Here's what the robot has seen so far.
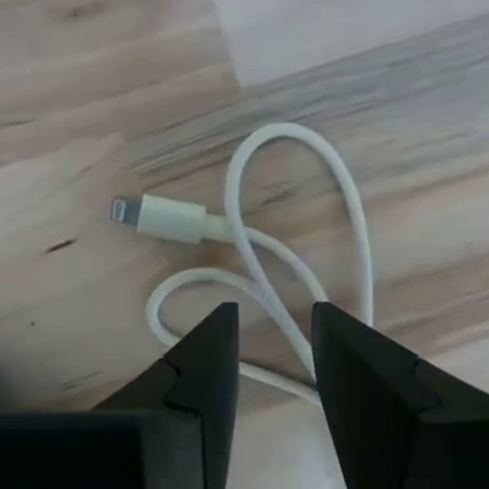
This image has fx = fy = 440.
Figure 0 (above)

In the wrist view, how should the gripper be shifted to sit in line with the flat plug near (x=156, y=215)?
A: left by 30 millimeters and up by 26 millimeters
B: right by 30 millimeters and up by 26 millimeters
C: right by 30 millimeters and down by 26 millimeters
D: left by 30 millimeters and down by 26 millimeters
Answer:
A
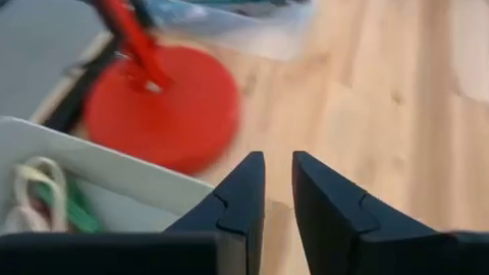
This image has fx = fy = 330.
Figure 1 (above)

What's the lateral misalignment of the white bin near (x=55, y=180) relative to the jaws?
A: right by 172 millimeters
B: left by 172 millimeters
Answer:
B
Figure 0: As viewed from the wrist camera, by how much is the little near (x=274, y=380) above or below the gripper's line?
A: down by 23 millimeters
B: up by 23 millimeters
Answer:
A
